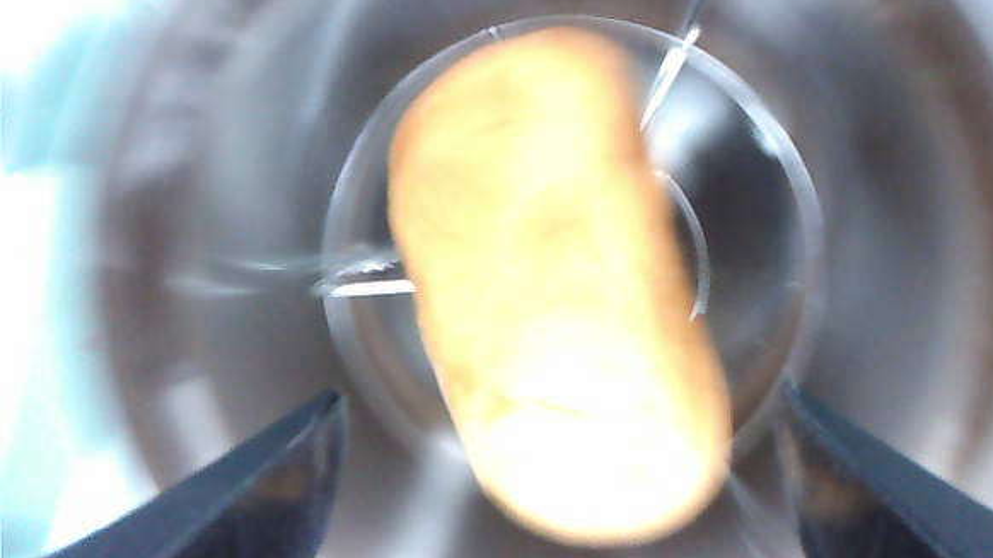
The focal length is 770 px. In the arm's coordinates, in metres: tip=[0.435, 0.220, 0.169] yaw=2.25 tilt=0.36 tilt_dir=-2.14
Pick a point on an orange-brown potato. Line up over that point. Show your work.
Orange-brown potato: pixel (550, 280)
Where the gripper would land: (569, 406)
Error right in the image ≈ -0.003 m
Error up in the image ≈ 0.022 m
Image right, in the arm's axes = (cos(yaw), sin(yaw)) = (cos(2.25), sin(2.25)) = (-0.628, 0.778)
Image up, in the arm's axes = (-sin(yaw), cos(yaw)) = (-0.778, -0.628)
Move = error right × image right + error up × image up = -0.003 × (-0.628, 0.778) + 0.022 × (-0.778, -0.628) = (-0.015, -0.016) m
New position = tip + move = (0.435, 0.220) + (-0.015, -0.016) = (0.420, 0.204) m
Length of the move = √((-0.015)² + (-0.016)²) = 0.022 m
Lined up before the move (within 0.02 m)? 0.022 ≥ 0.02, so no
